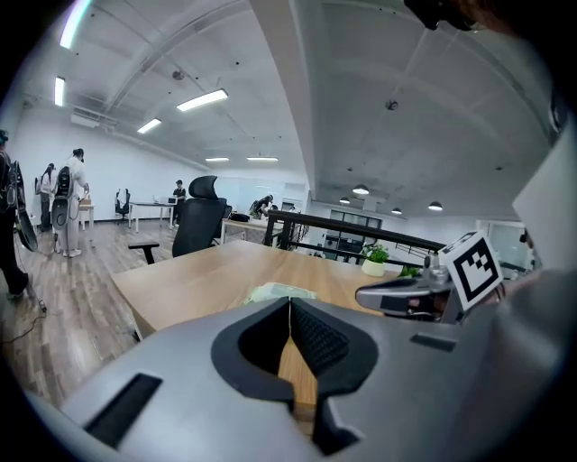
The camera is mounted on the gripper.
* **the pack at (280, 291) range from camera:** 30 cm
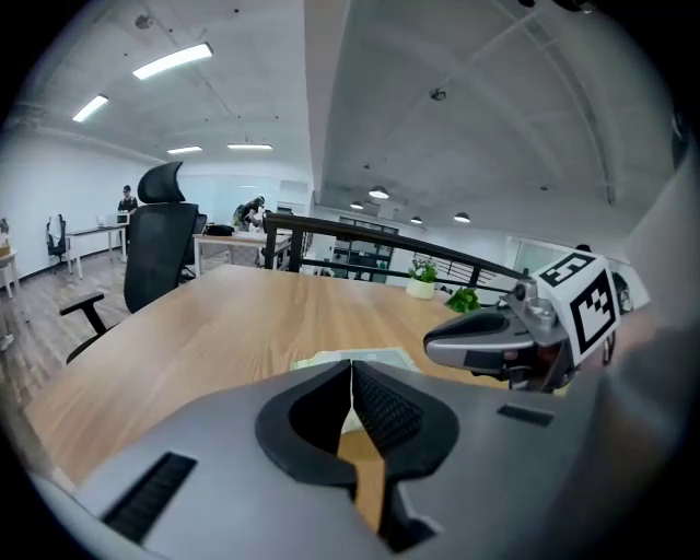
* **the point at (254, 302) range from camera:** 41 cm
